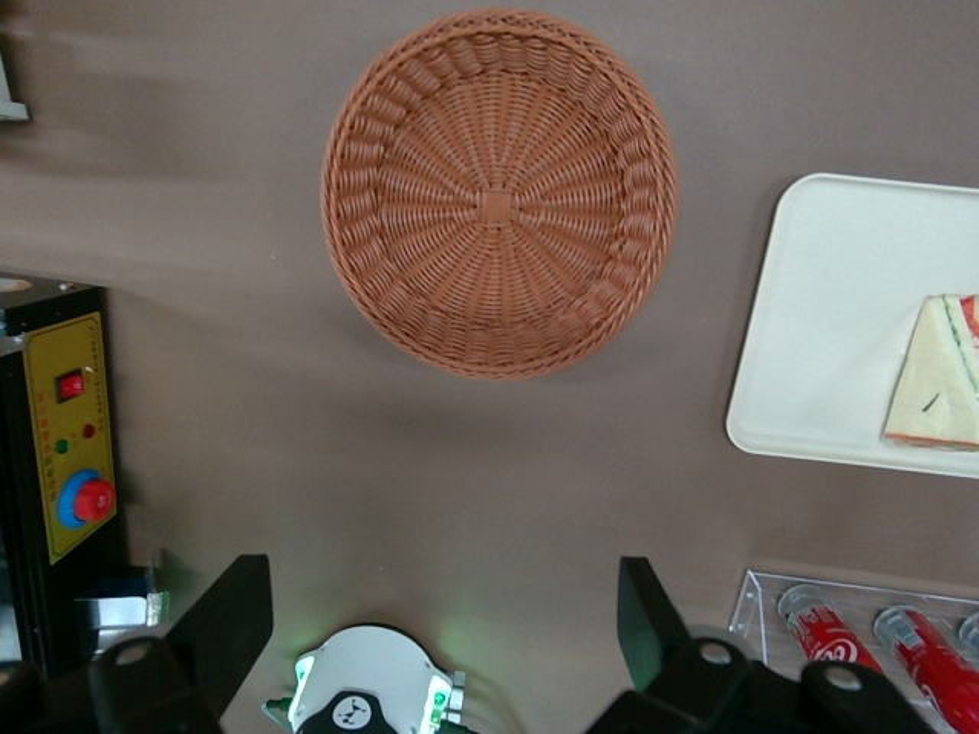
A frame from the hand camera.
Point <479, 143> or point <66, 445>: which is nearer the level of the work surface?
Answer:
Point <479, 143> is lower.
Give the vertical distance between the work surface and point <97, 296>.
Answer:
Its height is 2 centimetres.
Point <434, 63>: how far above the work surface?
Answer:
Its height is 4 centimetres.
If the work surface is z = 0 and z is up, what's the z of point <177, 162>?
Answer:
Its height is 0 centimetres.
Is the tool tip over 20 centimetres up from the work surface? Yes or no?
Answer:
yes
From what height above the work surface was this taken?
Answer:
The camera is at 56 centimetres.
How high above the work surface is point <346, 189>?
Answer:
It's 4 centimetres up.
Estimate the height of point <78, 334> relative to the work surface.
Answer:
It's 5 centimetres up.
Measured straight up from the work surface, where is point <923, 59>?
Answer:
Its height is 0 centimetres.
